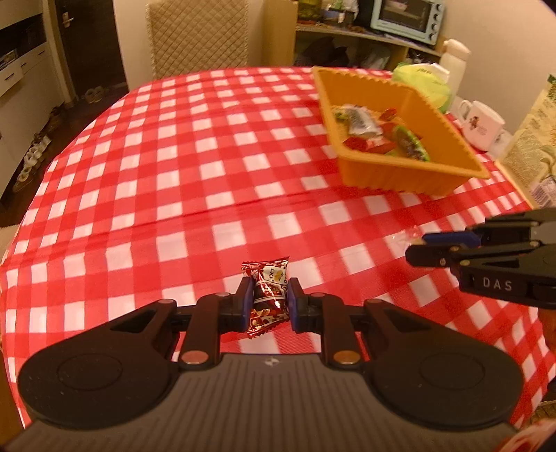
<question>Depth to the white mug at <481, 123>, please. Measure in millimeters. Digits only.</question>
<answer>363</answer>
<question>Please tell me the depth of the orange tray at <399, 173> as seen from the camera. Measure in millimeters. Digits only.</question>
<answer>262</answer>
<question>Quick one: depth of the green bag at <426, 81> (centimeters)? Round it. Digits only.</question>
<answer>41</answer>
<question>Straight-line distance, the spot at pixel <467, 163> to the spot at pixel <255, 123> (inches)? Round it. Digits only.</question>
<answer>12</answer>
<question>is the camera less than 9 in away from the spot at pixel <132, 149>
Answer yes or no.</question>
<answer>no</answer>
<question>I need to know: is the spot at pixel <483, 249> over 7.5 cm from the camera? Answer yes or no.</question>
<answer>yes</answer>
